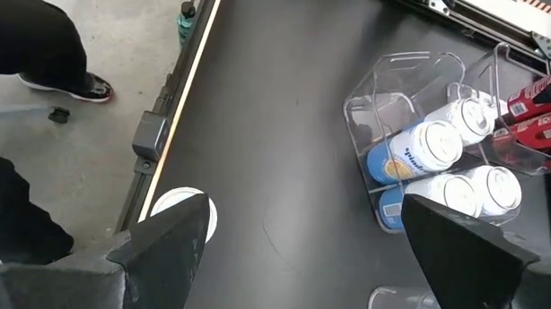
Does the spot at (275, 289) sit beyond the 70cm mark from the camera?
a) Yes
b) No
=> b)
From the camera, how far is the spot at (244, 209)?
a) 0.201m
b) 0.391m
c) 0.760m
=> b)
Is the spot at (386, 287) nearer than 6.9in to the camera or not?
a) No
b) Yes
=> a)
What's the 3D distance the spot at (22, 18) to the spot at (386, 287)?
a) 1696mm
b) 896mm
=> b)
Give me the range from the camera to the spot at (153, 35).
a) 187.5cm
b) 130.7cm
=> b)
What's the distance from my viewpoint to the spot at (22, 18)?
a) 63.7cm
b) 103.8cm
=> a)
